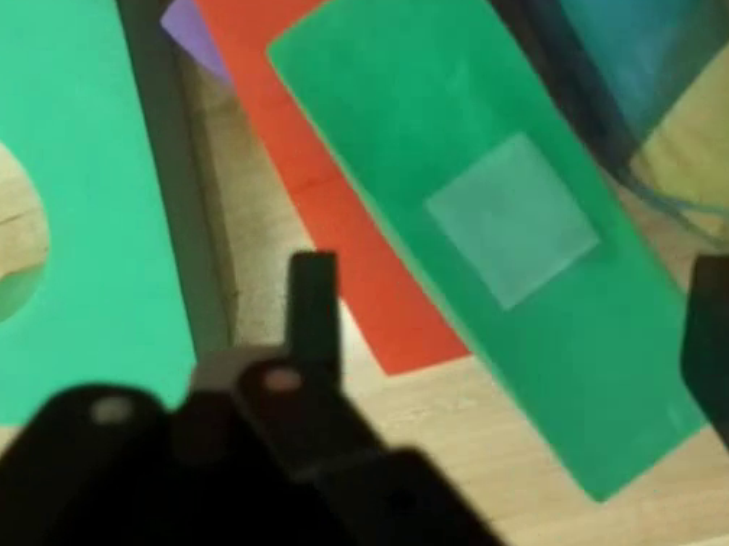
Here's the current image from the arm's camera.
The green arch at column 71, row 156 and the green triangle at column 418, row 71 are 5.7 in apart.
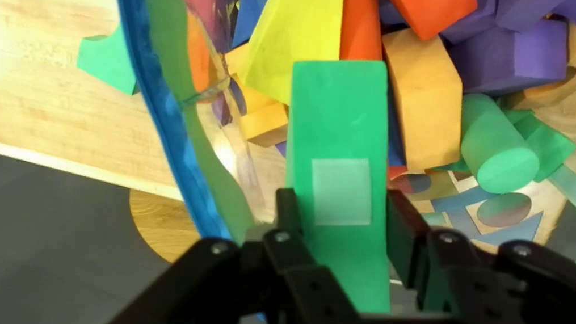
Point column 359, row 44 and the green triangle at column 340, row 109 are 5.6 in apart.
